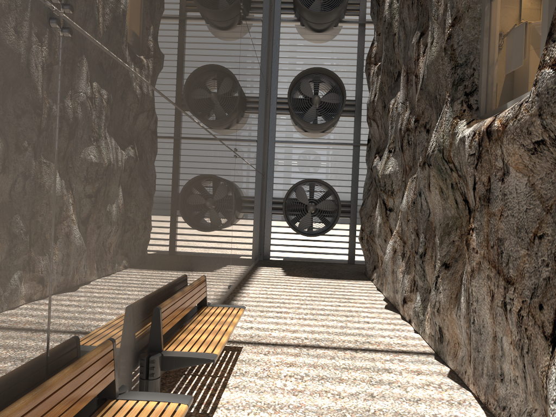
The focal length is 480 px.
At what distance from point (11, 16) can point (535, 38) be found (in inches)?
173

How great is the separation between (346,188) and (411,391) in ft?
34.4

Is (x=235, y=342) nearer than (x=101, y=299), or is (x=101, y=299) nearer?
(x=101, y=299)

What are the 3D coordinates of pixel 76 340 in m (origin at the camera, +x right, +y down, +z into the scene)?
(-1.13, 0.74, 2.70)

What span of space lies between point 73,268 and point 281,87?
12.8 metres

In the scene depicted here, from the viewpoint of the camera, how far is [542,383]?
10.2 feet

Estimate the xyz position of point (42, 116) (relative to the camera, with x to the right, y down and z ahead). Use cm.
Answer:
(-110, -43, 224)

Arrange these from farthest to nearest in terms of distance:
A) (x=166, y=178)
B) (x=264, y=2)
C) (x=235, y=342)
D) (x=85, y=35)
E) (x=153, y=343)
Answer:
1. (x=264, y=2)
2. (x=235, y=342)
3. (x=166, y=178)
4. (x=153, y=343)
5. (x=85, y=35)

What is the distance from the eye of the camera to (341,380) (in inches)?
181

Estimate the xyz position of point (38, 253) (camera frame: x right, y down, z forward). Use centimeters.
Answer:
(-113, 21, 227)

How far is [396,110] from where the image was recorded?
895cm

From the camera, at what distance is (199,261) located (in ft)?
19.2

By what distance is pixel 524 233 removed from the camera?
3.51m

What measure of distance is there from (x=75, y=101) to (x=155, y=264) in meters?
1.85

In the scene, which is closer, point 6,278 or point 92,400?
point 6,278

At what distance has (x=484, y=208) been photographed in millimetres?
4041

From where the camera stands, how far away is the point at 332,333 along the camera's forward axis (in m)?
6.33

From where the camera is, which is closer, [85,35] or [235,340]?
[85,35]

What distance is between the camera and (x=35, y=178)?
2.21 m

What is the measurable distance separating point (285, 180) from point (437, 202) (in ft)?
29.2

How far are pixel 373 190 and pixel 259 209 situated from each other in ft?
11.5

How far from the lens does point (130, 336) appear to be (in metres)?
3.56

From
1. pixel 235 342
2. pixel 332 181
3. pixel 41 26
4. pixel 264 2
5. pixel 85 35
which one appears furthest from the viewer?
pixel 332 181
